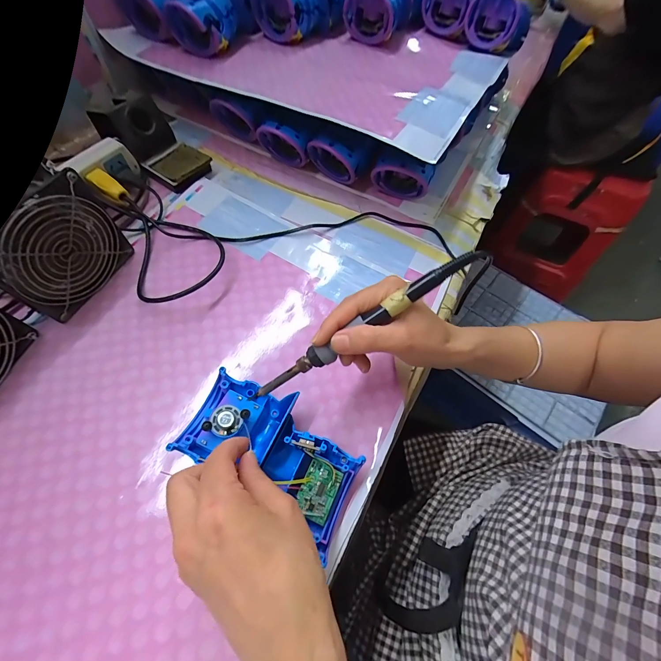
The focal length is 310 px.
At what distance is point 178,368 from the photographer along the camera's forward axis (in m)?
0.33

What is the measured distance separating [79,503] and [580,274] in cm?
143.6

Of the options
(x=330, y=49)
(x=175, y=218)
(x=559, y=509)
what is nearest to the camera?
(x=559, y=509)

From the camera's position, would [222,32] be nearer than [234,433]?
No

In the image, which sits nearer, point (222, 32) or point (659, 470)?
point (659, 470)

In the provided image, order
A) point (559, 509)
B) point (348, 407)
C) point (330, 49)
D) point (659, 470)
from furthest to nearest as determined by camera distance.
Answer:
point (330, 49) → point (348, 407) → point (559, 509) → point (659, 470)

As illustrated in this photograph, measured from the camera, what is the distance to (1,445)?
291 mm

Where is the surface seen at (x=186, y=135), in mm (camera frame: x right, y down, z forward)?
(-236, -319, 513)

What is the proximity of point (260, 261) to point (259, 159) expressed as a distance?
8.02 inches

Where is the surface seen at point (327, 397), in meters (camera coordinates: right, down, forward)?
(-0.003, 0.069, 0.322)

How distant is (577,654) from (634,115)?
1.20 meters

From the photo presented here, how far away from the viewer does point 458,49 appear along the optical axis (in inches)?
20.65

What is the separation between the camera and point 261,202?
44.4 centimetres

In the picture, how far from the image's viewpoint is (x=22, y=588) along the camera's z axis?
24.4 centimetres

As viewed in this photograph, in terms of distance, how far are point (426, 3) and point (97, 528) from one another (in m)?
0.81

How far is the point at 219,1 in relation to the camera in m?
0.43

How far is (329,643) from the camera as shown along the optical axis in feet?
0.51

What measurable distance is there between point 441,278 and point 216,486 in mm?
202

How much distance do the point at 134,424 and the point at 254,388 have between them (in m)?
0.12

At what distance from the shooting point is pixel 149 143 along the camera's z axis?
0.44 m

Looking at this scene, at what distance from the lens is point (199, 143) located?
1.658 ft

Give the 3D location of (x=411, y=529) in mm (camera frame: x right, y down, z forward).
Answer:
(105, 258, 406)
